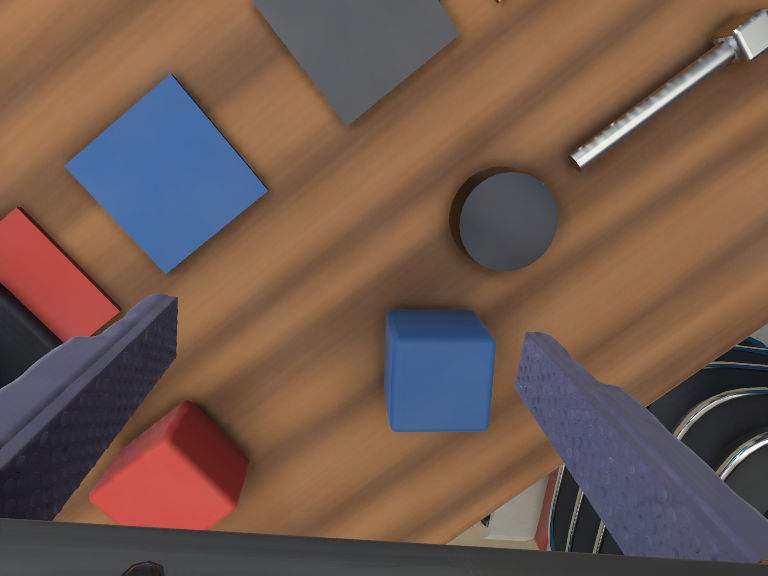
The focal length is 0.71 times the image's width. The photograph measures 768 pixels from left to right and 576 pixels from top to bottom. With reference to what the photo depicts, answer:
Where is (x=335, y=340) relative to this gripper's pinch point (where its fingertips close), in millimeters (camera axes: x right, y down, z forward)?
(-18, 10, 122)

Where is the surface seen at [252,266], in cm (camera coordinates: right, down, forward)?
(-7.5, -1.2, 31.4)

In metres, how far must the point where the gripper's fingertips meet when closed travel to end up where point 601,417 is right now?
0.09

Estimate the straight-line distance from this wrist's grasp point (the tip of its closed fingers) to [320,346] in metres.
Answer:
0.13

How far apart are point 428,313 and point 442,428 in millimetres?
66

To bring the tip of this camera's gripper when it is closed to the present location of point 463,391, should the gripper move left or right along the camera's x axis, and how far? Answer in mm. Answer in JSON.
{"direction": "right", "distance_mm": 53}

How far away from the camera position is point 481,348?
28.0 centimetres

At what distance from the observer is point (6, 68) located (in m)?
0.28

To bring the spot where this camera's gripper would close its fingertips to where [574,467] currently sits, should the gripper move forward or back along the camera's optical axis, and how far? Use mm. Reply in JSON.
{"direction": "back", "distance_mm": 48}

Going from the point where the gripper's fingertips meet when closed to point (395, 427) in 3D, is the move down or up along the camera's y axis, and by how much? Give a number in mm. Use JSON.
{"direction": "down", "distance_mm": 53}

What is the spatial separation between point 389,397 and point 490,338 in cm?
6.3

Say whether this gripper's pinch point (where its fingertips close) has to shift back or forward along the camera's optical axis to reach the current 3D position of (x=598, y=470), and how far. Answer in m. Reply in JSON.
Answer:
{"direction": "back", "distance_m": 0.061}

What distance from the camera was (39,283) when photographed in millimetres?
304

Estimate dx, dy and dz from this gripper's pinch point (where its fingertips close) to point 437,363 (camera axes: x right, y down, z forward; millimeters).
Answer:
(39, 18, 74)

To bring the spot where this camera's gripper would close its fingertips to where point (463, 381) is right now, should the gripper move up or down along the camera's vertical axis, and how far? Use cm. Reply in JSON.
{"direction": "down", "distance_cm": 2.7}

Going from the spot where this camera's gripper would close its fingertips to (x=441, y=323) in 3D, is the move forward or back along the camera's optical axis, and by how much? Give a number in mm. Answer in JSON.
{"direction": "forward", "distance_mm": 94}

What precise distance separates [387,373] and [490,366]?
5.9 cm

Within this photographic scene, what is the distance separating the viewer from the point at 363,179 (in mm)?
305

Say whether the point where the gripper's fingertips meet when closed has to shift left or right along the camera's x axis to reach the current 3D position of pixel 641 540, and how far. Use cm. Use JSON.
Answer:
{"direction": "right", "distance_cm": 7.0}

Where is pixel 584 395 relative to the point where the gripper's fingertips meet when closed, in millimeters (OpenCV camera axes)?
(69, 10, -48)
